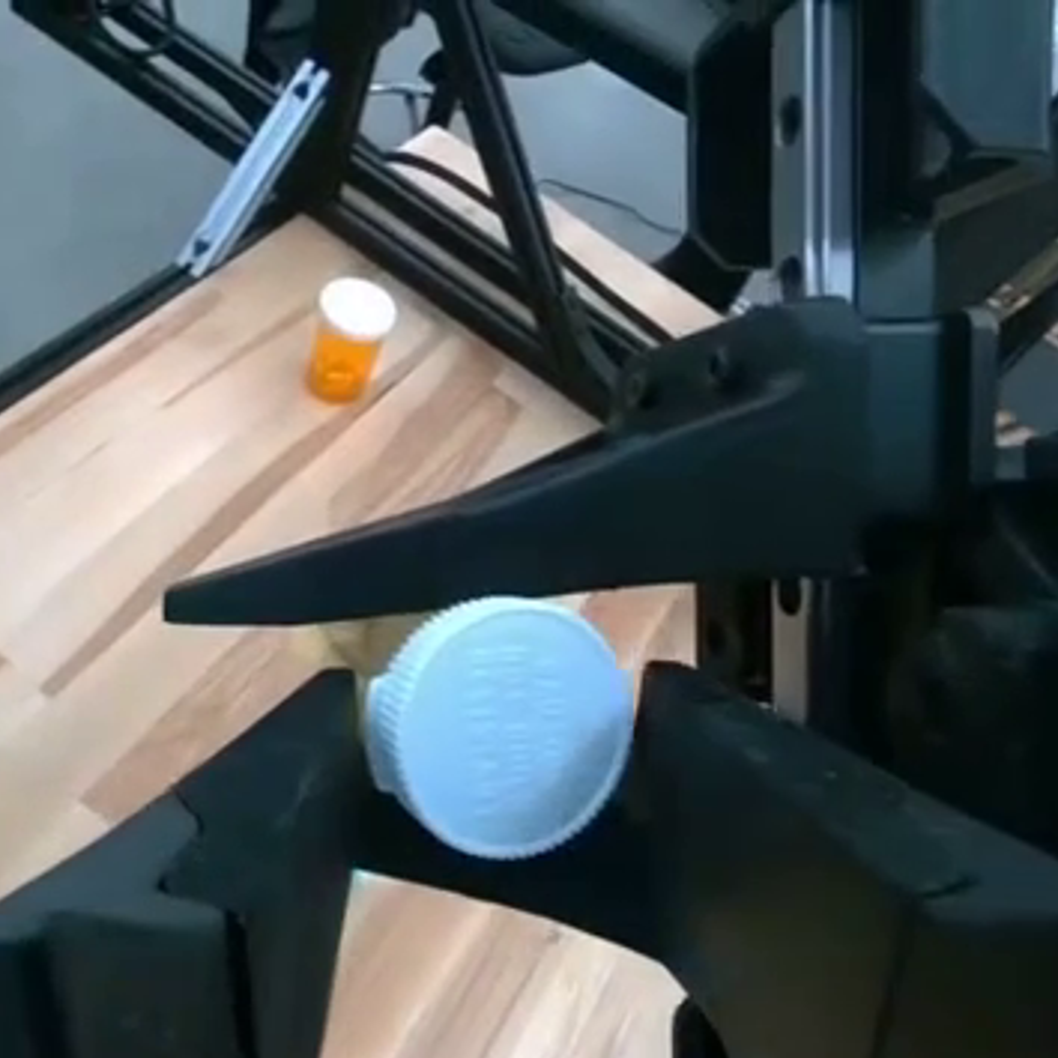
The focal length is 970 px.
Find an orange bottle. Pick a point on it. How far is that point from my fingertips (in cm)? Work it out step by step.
Where the fingertips would meet: pixel (502, 706), depth ≈ 10.9 cm
Orange bottle: pixel (357, 303), depth ≈ 56.8 cm
Ahead = object depth - fingertip depth = 56.8 - 10.9 = 45.9 cm
Right of the fingertips ≈ -4.0 cm
Down from the fingertips ≈ -15.8 cm
Distance = sqrt(ahead^2 + right^2 + down^2) = sqrt(45.9^2 + (-4.0)^2 + (-15.8)^2) = 48.7 cm
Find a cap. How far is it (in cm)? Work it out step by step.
Position in the image: (503, 697)
Opposite edges: (418, 821), (591, 627)
Size in pixels = sqrt((591 - 418)^2 + (821 - 627)^2) = 260 px
Actual size ≈ 2.6 cm
Depth = focal length * actual size / size in pixels = 970 * 2.6 / 260 = 9.7 cm
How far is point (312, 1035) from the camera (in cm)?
8.1
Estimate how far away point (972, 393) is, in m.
0.11
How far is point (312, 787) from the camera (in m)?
0.08
